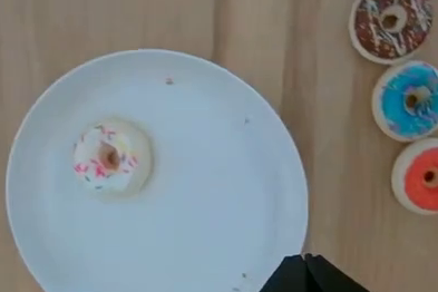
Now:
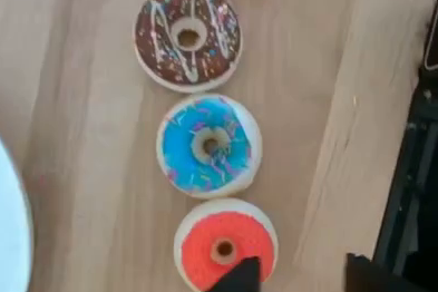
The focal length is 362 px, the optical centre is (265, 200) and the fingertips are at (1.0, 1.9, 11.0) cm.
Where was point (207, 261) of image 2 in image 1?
[421, 186]
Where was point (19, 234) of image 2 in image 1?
[298, 182]
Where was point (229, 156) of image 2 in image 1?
[431, 106]
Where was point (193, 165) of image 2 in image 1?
[407, 117]
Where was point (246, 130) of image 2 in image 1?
out of view
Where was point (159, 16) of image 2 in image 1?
[374, 10]
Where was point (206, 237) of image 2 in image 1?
[422, 169]
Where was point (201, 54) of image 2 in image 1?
[406, 32]
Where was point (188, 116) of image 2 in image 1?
[401, 81]
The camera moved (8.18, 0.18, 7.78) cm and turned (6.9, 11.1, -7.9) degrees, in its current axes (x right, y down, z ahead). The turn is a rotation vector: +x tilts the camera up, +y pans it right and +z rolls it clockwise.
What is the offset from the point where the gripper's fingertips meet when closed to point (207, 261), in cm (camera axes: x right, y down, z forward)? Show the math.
Same point in image 1: (421, 186)
Lens distortion: small
Without the rotation = (421, 186) rotated by (-6.9, -11.1, 7.9) degrees = (342, 245)
Shift in x = 342 - 207 = 135 px
Pixels from centre = 342 - 265 = 77 px
Depth = (focal length * move right - pixels from centre * move ahead) / shift = (362 * 8.18 - 77 * 7.78) / 135 = (2961.16 - 599.06) / 135 = 2362.1 / 135 = 17.5 cm
Right of the camera = (x - centre x) * depth / focal length = (207 - 265) * 17.5 / 362 = -2.8 cm
Down from the camera = (y - centre y) * depth / focal length = (261 - 200) * 17.5 / 362 = 2.9 cm
From the fingertips = (right, down, depth) - fingertips = (-2.8, 2.9, 17.5) - (1.0, 1.9, 11.0) = (-3.8, 1.0, 6.5) cm
Would closing now pinch that exact spot? no
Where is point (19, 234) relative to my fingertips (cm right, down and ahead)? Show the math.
Same point in image 1: (298, 182)
Lens distortion: small
Without the rotation = (298, 182) rotated by (-6.9, -11.1, 7.9) degrees = (227, 226)
Shift in x = 227 - 19 = 208 px
Pixels from centre = 227 - 265 = -38 px
Depth = (focal length * move right - pixels from centre * move ahead) / shift = (362 * 8.18 - (-38) * 7.78) / 208 = (2961.16 - (-295.64)) / 208 = 3256.8 / 208 = 15.7 cm
Right of the camera = (x - centre x) * depth / focal length = (19 - 265) * 15.7 / 362 = -10.7 cm
Down from the camera = (y - centre y) * depth / focal length = (234 - 200) * 15.7 / 362 = 1.5 cm
From the fingertips = (right, down, depth) - fingertips = (-10.7, 1.5, 15.7) - (1.0, 1.9, 11.0) = (-11.7, -0.4, 4.7) cm
Would closing now pinch that exact spot? no
